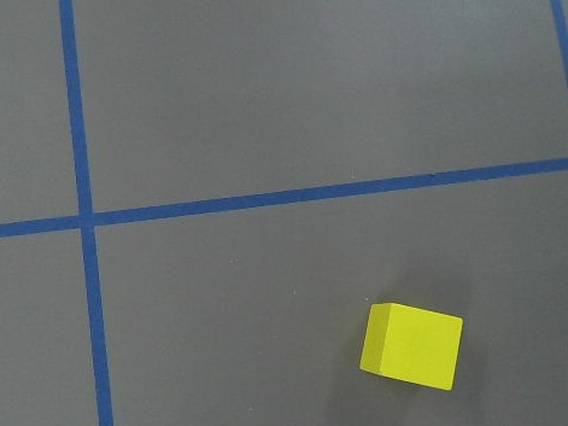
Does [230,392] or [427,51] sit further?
[427,51]

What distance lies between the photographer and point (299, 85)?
44.7 cm

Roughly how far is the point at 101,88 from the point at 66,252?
0.126 metres

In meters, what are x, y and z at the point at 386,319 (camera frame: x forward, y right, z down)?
(0.382, 0.070, 0.072)

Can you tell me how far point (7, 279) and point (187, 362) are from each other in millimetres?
141

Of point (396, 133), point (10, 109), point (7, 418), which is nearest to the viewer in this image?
point (7, 418)

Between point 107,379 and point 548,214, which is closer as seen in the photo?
point 107,379

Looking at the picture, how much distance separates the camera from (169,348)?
398mm

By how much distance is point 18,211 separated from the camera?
396mm

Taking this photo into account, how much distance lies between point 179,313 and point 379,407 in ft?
0.541

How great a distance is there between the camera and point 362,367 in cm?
41.0

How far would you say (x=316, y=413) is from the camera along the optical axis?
1.336 feet

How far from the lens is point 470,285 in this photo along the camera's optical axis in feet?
1.453

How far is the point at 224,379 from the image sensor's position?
0.400 metres

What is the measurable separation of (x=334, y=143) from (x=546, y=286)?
0.671ft

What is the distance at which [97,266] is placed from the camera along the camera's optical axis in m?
0.399

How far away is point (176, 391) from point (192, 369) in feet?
0.061

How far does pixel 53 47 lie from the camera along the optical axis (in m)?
0.419

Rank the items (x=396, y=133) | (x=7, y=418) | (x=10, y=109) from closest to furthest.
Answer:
(x=7, y=418) < (x=10, y=109) < (x=396, y=133)

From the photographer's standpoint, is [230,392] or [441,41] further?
[441,41]

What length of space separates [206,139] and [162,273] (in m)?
0.107

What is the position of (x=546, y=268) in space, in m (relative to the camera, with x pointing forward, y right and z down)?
(0.456, 0.210, 0.045)

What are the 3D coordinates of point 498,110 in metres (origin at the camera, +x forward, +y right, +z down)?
(0.472, 0.175, -0.084)
